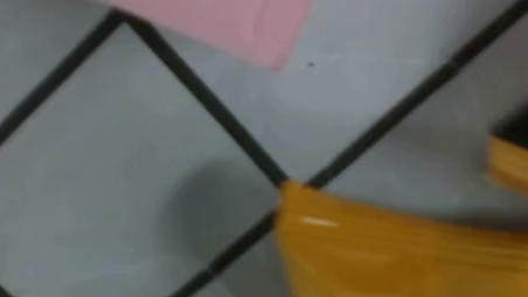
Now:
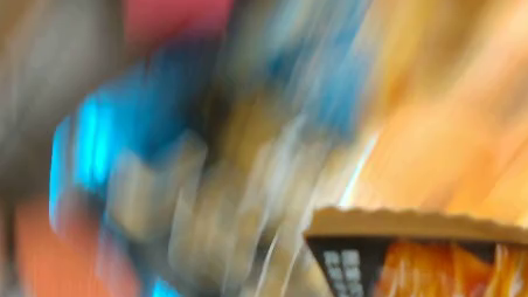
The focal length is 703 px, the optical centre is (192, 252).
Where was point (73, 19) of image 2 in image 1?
out of view
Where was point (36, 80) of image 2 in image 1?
out of view
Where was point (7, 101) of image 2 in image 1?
out of view
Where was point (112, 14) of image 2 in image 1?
out of view
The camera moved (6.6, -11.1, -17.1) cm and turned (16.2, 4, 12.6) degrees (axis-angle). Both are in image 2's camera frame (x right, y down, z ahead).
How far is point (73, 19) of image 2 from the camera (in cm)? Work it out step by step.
In image 1: out of view, so can't triangulate
Estimated depth ≈ 27.2 cm
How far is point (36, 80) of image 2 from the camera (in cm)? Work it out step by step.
In image 1: out of view, so can't triangulate
Estimated depth ≈ 27.5 cm
